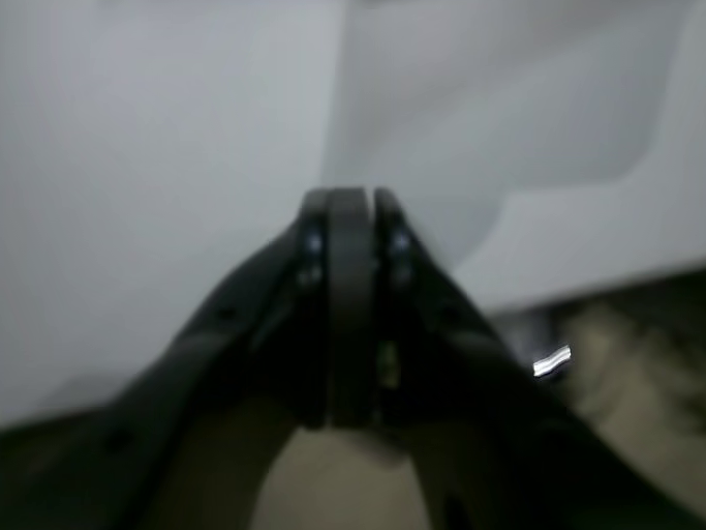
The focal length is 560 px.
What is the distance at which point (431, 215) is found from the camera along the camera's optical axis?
0.12m

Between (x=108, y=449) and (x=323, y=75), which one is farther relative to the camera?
(x=323, y=75)

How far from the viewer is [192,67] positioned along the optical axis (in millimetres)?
114

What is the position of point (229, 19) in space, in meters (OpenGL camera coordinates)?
(-0.025, 0.050, -0.114)

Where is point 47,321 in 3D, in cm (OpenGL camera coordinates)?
(-6.5, -1.2, -11.8)

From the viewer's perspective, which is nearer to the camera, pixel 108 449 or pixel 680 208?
pixel 108 449

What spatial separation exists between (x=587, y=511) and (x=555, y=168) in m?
0.09

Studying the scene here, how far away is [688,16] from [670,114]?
0.074ft

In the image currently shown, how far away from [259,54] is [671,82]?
93mm

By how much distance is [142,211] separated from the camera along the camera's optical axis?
117 millimetres

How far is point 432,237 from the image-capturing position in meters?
0.12

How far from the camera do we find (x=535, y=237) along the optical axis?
0.415 feet

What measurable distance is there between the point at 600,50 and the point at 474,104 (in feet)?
0.10

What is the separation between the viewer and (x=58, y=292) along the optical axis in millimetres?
117

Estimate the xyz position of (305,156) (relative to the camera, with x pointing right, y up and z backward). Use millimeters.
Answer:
(-10, 23, -119)

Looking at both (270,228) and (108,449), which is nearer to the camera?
(108,449)

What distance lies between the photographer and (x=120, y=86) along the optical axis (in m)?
0.11

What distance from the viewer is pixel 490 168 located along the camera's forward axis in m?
0.12

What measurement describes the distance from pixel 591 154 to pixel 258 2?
79 millimetres

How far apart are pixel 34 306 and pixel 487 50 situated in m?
0.11

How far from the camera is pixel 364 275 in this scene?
0.10 metres
